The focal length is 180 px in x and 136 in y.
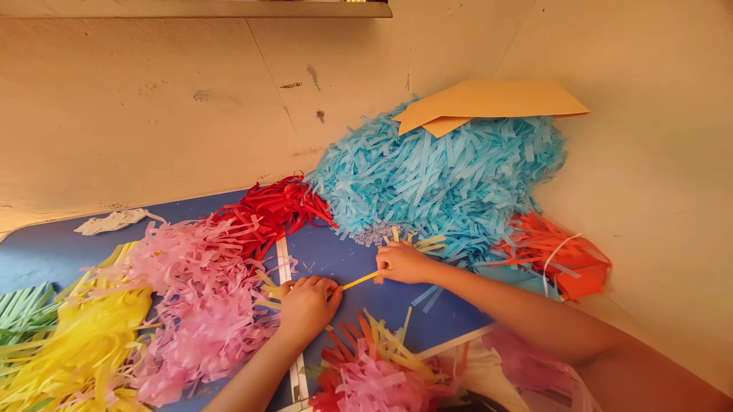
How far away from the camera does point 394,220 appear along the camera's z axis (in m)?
0.431

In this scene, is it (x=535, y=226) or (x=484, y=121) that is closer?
(x=484, y=121)

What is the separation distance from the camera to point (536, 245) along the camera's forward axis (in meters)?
0.376

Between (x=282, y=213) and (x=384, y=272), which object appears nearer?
(x=384, y=272)

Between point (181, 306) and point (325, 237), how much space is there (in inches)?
11.37

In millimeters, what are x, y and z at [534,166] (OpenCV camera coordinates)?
(329, -106, 364)

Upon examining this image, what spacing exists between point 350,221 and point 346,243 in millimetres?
68

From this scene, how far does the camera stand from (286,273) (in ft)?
1.237

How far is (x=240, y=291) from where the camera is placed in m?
0.337

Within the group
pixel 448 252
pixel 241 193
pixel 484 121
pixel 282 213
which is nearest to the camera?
pixel 484 121

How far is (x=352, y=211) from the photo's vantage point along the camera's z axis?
42.1 centimetres

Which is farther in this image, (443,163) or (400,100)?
(400,100)

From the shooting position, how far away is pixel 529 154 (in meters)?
0.313

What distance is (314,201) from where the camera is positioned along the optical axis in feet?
1.519

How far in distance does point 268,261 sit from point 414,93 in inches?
23.84

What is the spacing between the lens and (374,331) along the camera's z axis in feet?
0.981

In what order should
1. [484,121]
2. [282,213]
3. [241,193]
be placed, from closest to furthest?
[484,121] < [282,213] < [241,193]

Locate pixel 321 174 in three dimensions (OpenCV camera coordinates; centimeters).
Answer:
(-12.5, -10.6, 45.6)

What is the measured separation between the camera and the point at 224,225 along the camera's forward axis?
38.2 centimetres

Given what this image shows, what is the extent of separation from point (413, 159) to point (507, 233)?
28.0cm

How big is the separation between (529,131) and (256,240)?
58.0 centimetres

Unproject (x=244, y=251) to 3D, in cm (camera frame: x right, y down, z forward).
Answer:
(-27.4, 13.2, 39.1)

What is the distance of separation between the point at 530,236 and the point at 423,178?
307mm
